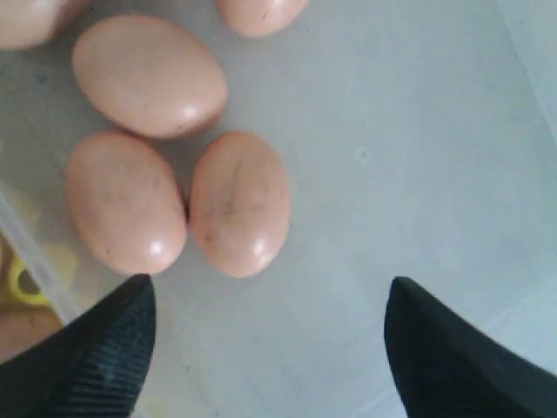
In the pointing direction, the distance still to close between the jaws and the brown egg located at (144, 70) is 2.1 inches.
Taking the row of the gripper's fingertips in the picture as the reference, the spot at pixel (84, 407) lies below it.
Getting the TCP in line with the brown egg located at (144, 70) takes 1.8 inches left and 2.3 inches up.
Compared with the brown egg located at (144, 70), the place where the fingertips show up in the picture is lower.
